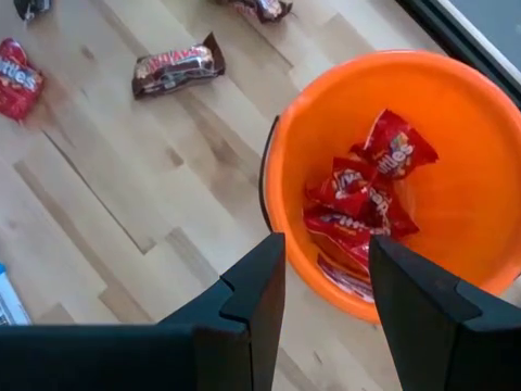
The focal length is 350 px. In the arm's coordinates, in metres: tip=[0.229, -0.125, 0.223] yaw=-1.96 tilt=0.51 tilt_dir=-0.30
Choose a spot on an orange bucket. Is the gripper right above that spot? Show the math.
Orange bucket: at (500, 141)
Where the gripper would land: (327, 249)
Offset right in the image ≈ 0.111 m
Offset up in the image ≈ 0.069 m
Image right, in the arm's axes = (cos(yaw), sin(yaw)) = (cos(-1.96), sin(-1.96)) = (-0.379, -0.925)
Image up, in the arm's axes = (-sin(yaw), cos(yaw)) = (0.925, -0.379)
Move = offset right * image right + offset up * image up = 0.111 * (-0.379, -0.925) + 0.069 * (0.925, -0.379) = (0.022, -0.129) m
Goal = tip + move = (0.229, -0.125) + (0.022, -0.129) = (0.251, -0.254) m
Distance to move = sqrt(0.022^2 + (-0.129)^2) = 0.131 m
Lined up (within 0.02 m)? 0.131 >= 0.02, so no
